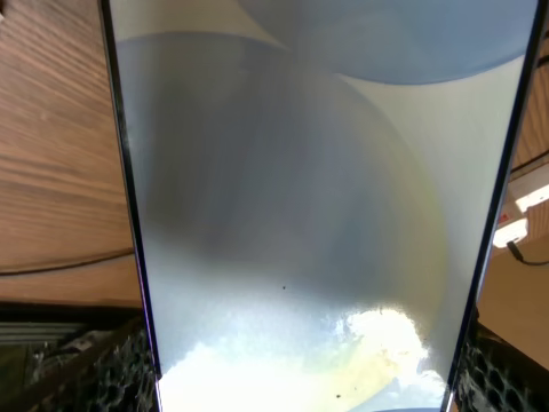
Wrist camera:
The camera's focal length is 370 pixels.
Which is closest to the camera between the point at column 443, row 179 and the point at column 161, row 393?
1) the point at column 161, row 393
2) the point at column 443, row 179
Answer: 2
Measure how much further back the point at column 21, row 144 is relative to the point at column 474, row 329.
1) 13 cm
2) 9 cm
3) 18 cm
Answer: 1
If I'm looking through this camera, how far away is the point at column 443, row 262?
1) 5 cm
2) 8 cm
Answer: 2
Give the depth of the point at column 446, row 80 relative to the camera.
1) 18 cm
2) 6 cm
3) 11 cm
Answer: 2
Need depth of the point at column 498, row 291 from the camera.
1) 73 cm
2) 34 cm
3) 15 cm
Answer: 1
